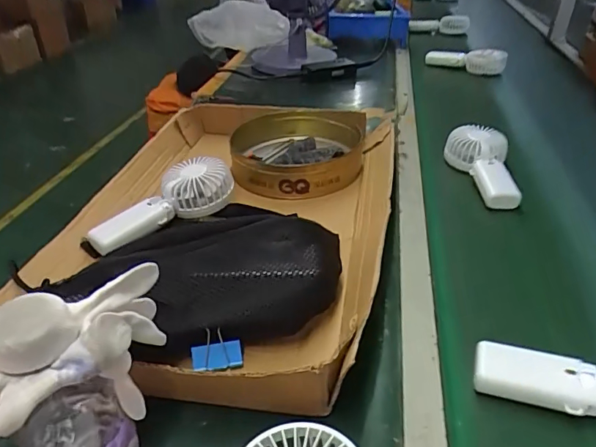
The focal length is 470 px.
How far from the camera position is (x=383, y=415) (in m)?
0.356

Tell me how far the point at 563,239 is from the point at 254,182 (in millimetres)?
460

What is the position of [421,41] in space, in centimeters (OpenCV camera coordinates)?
(38.8, -57.0, 146.6)

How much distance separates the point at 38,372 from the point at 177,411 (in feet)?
0.486

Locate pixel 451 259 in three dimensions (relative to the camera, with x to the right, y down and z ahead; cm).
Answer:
(20.7, 4.8, 63.4)

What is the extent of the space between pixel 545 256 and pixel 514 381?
0.361 meters

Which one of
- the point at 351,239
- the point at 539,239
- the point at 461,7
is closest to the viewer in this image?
the point at 351,239

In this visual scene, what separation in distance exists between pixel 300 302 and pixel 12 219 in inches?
70.62

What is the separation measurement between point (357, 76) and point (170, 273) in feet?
2.614

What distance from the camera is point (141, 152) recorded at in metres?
0.662

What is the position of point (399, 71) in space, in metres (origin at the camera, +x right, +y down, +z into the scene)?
(0.261, -0.392, 1.207)

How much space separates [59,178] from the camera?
191.7cm

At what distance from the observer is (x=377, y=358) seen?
40.3cm

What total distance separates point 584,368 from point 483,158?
1.233ft

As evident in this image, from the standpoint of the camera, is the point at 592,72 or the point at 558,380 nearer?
the point at 558,380

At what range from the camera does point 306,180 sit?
604 mm

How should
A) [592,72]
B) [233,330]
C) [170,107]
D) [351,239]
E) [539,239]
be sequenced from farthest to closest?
1. [170,107]
2. [592,72]
3. [539,239]
4. [351,239]
5. [233,330]

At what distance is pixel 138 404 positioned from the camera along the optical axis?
306mm

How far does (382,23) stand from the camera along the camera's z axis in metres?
1.234

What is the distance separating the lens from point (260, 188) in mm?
619

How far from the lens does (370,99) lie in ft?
3.143

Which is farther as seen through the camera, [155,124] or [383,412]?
[155,124]

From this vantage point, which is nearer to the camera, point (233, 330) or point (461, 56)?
point (233, 330)
